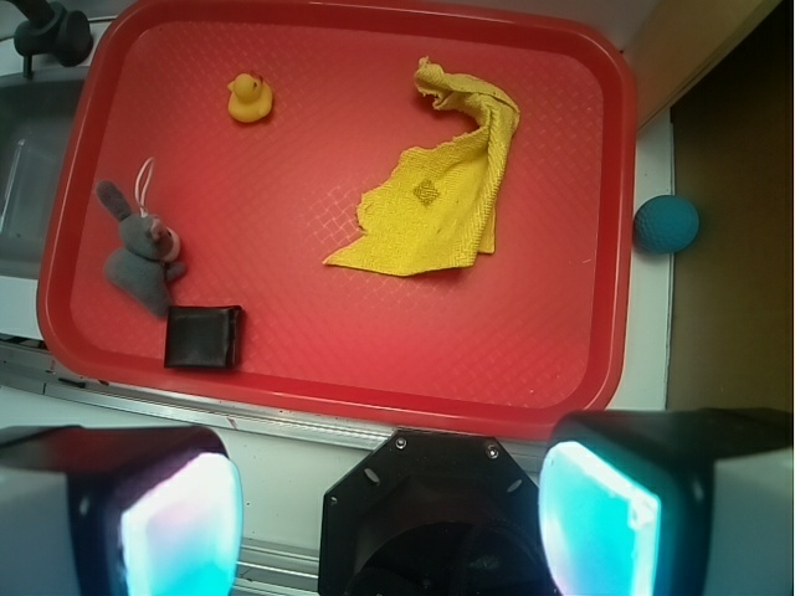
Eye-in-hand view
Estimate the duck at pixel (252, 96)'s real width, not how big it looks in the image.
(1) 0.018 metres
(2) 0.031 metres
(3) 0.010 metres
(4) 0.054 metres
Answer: 2
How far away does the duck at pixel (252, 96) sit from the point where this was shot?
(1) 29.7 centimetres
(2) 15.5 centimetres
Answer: 1
